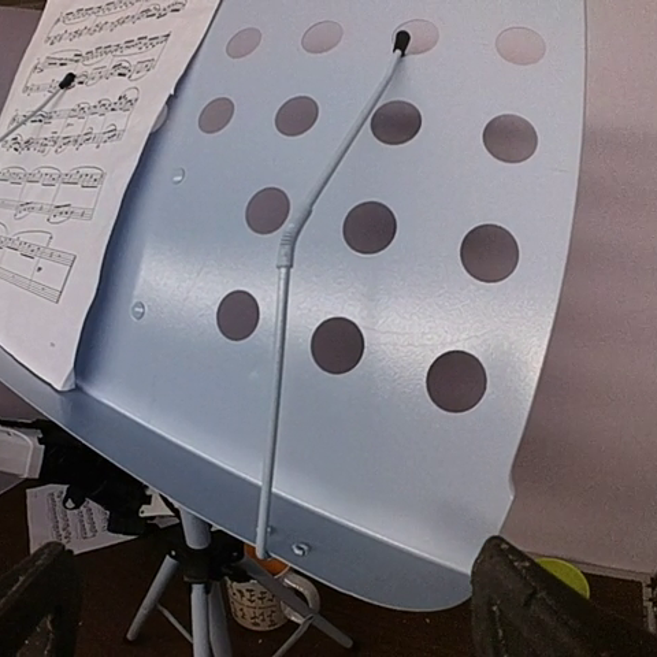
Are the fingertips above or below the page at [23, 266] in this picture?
below
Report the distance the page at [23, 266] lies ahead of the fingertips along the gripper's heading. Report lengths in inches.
7
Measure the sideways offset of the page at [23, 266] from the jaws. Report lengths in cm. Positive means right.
-15
